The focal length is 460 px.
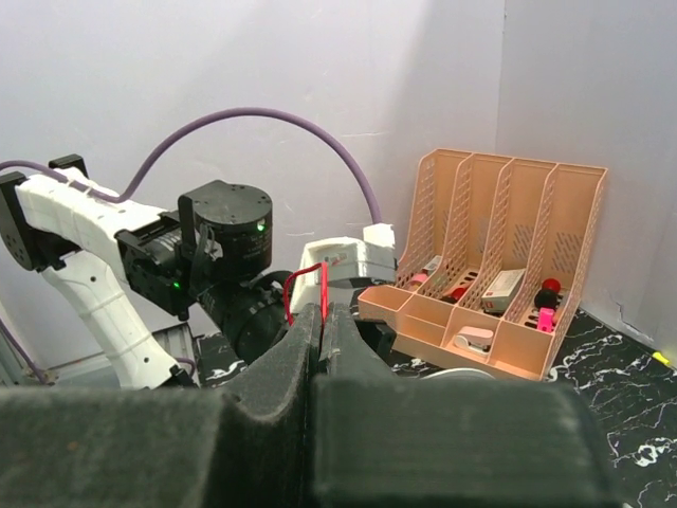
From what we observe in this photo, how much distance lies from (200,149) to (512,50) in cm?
64.6

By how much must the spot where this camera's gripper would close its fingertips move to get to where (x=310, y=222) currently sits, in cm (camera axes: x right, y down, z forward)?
(-5.2, -8.3, 79.5)

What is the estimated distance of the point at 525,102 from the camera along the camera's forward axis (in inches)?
36.37

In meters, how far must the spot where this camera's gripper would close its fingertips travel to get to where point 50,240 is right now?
0.488

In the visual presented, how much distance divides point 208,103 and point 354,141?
28.2cm

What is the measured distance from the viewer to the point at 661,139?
693 mm

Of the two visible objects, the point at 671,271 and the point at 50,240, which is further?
the point at 671,271

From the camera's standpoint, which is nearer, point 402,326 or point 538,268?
point 402,326

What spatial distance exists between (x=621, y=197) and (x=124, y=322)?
807 mm

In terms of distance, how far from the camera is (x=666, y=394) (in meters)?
0.683

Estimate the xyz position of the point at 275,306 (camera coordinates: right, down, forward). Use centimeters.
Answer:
(-4.7, 4.0, 34.8)

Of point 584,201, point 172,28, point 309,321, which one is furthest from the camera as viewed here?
point 584,201

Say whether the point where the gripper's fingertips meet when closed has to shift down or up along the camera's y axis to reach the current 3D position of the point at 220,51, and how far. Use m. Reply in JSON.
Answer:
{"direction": "up", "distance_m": 0.348}

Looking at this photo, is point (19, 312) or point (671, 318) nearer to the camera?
point (671, 318)

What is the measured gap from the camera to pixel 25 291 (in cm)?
79.5

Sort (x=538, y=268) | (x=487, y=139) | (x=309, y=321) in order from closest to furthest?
1. (x=309, y=321)
2. (x=538, y=268)
3. (x=487, y=139)

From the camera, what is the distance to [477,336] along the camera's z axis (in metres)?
0.749

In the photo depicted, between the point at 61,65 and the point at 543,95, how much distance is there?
0.830 meters

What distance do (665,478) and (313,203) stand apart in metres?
0.708

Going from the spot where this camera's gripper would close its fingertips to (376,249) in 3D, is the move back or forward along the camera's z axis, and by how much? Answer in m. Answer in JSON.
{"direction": "forward", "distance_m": 0.149}

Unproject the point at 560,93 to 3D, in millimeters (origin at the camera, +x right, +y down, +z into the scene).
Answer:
(414, -299, 844)

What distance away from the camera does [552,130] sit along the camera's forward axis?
0.882 meters

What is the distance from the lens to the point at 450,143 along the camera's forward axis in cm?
98.7

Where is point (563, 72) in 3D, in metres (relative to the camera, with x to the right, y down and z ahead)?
(0.412, -0.332, 0.826)

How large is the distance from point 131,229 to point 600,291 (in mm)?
828

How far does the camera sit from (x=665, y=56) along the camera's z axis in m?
0.659

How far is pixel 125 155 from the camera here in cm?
76.0
